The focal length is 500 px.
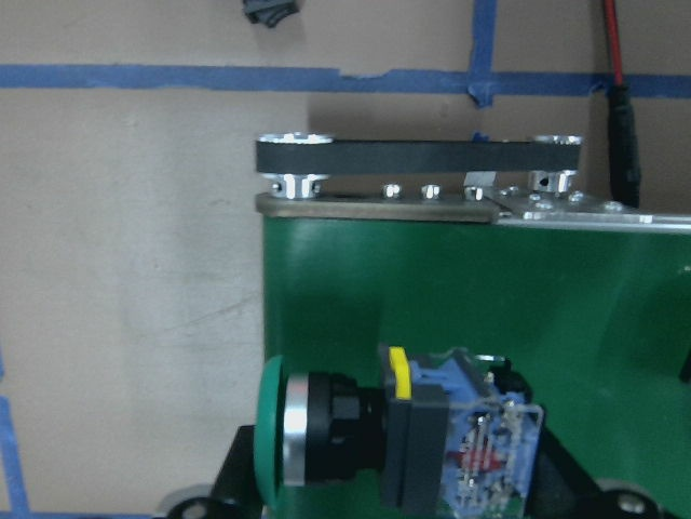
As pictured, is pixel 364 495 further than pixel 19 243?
No

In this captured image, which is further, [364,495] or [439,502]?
[364,495]

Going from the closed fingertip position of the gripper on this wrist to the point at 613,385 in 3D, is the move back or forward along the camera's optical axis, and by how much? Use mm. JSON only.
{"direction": "forward", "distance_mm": 23}

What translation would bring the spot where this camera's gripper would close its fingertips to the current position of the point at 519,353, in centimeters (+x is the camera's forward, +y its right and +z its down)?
(1.9, 4.9, -2.5)

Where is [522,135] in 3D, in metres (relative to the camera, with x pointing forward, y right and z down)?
(0.228, 0.079, -0.057)

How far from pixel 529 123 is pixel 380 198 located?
0.321ft

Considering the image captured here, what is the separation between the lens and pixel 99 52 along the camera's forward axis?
0.217 metres

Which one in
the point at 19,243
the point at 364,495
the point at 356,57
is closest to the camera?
the point at 364,495

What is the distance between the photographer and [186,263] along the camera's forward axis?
0.245 metres

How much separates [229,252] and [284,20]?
0.352 feet

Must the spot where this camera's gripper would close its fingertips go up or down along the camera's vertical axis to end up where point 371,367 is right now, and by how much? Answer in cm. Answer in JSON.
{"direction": "up", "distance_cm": 2.0}

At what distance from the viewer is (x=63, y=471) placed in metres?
0.279

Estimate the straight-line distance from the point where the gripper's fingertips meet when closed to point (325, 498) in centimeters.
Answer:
5.2

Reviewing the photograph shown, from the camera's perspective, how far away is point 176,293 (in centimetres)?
24.9

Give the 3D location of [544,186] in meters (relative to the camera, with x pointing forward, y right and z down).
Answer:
(0.198, 0.077, -0.030)

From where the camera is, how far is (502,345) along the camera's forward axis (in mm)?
178

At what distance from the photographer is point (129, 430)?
271 mm

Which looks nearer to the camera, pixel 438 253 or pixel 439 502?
pixel 439 502

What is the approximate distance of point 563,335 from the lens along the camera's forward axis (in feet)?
0.582

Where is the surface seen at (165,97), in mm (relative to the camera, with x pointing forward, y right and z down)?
(223, -81, -73)

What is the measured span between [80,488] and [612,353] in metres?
0.283

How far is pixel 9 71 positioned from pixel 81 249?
8.3 cm

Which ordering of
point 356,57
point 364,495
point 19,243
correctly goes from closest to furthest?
1. point 364,495
2. point 356,57
3. point 19,243

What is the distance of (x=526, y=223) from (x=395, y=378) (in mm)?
73

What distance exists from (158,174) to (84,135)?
3.6 cm

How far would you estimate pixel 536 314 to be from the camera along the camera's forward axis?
175 millimetres

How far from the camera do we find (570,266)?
0.170 m
